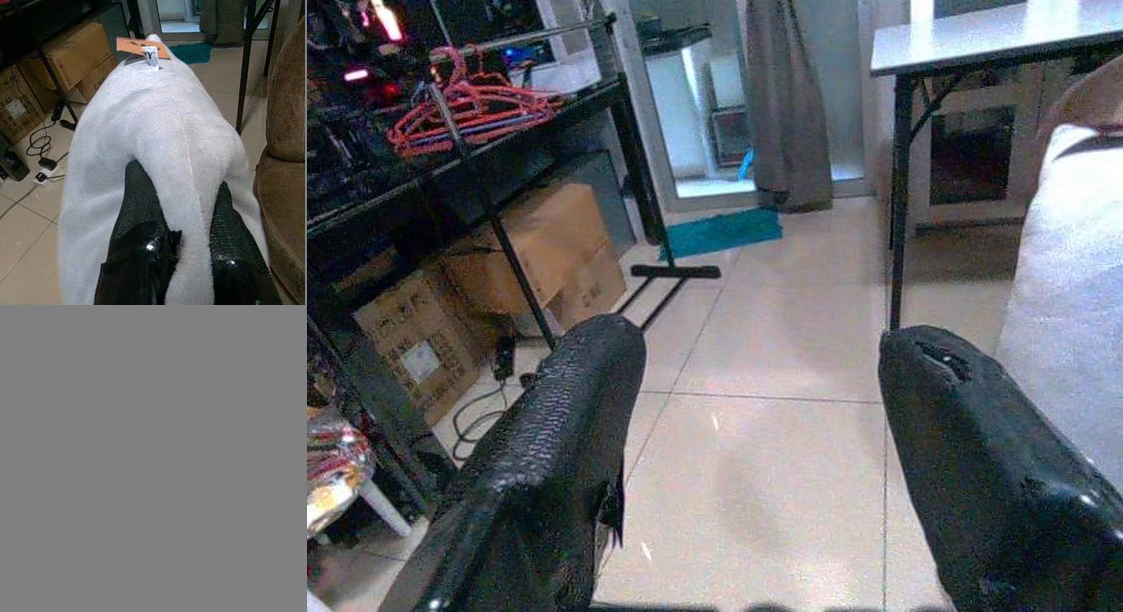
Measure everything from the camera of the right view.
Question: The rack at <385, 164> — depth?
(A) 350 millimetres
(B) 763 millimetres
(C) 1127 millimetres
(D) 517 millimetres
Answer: C

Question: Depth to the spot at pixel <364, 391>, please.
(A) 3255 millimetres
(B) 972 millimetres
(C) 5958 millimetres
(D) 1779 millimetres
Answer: B

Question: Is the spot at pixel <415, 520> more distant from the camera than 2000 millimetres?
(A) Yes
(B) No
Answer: B

